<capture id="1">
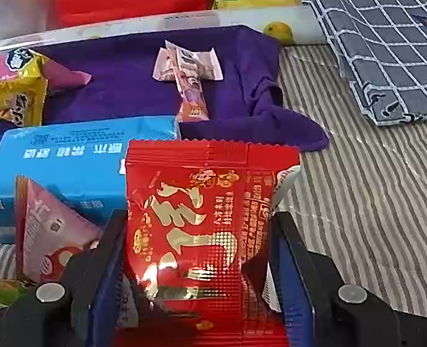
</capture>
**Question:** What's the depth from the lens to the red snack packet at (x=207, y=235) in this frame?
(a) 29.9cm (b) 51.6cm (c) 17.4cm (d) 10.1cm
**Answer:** d

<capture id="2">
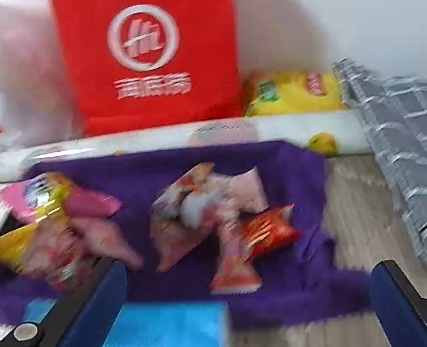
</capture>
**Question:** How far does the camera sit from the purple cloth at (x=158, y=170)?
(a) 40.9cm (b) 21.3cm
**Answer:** a

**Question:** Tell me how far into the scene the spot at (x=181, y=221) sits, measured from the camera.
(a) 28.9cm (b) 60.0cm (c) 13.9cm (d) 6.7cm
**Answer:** a

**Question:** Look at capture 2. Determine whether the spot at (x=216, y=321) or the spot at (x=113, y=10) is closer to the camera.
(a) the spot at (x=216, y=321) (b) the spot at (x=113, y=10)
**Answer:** a

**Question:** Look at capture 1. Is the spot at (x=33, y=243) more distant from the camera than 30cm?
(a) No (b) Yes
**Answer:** a

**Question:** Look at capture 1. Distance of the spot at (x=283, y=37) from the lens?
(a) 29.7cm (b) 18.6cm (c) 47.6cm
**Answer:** c

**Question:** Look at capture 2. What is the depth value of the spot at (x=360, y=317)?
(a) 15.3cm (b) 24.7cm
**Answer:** b

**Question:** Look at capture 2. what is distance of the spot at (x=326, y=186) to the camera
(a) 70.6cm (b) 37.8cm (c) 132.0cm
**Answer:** b

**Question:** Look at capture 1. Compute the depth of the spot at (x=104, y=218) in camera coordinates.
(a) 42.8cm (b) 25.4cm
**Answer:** b

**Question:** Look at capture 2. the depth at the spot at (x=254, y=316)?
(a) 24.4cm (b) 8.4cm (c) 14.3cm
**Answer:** a

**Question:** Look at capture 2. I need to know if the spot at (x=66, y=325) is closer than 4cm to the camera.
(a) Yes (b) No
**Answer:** b

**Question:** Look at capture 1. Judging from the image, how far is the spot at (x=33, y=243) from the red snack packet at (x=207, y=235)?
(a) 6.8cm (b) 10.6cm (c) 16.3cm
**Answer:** c

